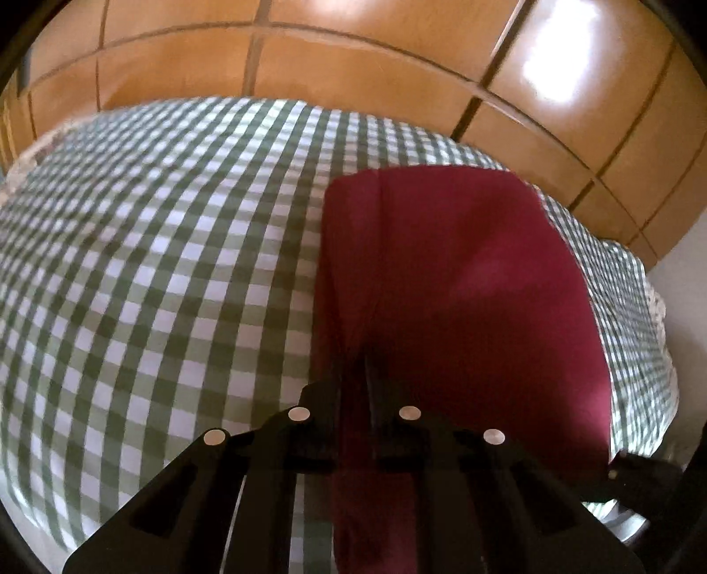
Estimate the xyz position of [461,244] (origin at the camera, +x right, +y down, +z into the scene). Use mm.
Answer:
(68, -34, 162)

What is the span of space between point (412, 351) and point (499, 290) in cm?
6.4

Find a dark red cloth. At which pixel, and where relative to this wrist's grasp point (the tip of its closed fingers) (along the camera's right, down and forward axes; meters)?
(455,283), offset (0.058, -0.043, 0.016)

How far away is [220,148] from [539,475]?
340 mm

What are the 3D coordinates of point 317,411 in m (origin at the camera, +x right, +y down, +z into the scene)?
(-0.011, 0.036, 0.081)

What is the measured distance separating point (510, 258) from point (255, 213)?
19.0 centimetres

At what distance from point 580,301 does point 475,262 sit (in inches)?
3.65

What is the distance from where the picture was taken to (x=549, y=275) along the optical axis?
0.15 meters

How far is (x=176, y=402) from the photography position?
0.11 metres

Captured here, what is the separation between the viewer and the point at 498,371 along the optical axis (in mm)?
126

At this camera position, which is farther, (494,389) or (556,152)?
(556,152)

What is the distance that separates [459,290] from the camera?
144 mm

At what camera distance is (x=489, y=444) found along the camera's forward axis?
0.204 ft

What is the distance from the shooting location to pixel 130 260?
0.475 feet

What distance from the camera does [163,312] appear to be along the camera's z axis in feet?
0.45

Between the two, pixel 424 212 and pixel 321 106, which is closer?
pixel 424 212

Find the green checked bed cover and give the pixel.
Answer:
[155,274]

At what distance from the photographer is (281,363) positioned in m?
0.14

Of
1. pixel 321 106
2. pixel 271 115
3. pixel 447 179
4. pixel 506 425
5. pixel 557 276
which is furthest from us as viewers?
pixel 321 106
